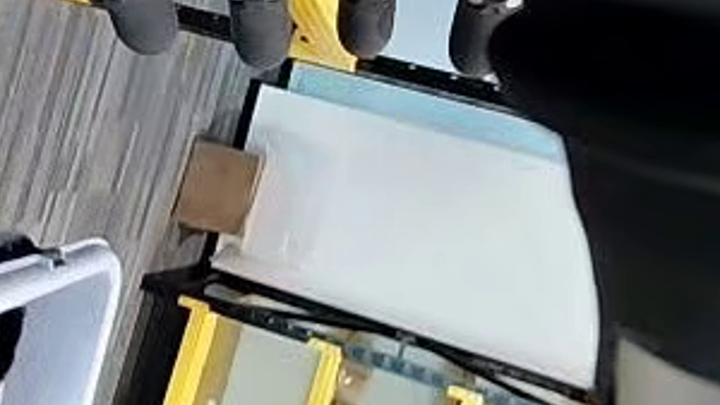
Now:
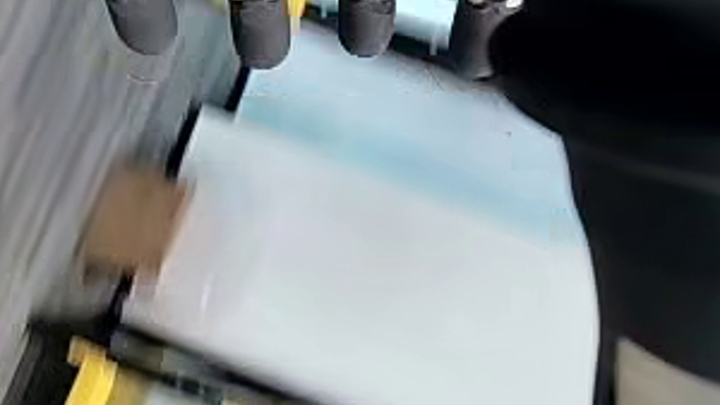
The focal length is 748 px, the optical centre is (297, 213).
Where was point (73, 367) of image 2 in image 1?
[183, 316]
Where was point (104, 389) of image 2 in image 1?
[209, 330]
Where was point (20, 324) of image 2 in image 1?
[136, 285]
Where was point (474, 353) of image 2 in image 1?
[520, 270]
